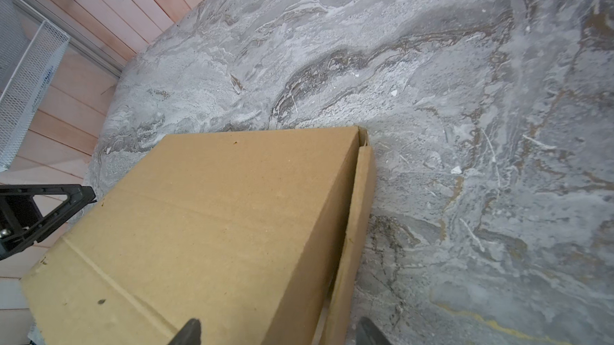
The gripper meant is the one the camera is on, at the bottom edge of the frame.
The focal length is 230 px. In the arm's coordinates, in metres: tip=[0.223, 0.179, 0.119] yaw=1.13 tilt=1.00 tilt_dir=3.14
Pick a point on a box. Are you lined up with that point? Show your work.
Box: at (222, 237)
Where the gripper would land, going straight down: (326, 322)
Offset right in the picture ~ -0.053 m
Offset up in the picture ~ 0.048 m
Picture right, in the arm's axes = (cos(yaw), sin(yaw)) = (cos(1.13), sin(1.13)) = (0.427, 0.904)
Picture up, in the arm's axes = (-sin(yaw), cos(yaw)) = (-0.904, 0.427)
Move = offset right * picture right + offset up * picture up = -0.053 * (0.427, 0.904) + 0.048 * (-0.904, 0.427) = (-0.066, -0.027) m
New position = tip + move = (0.223, 0.179) + (-0.066, -0.027) = (0.157, 0.152) m
Length of the move = sqrt((-0.066)**2 + (-0.027)**2) = 0.071 m
Lined up (within 0.02 m)? 0.071 >= 0.02, so no
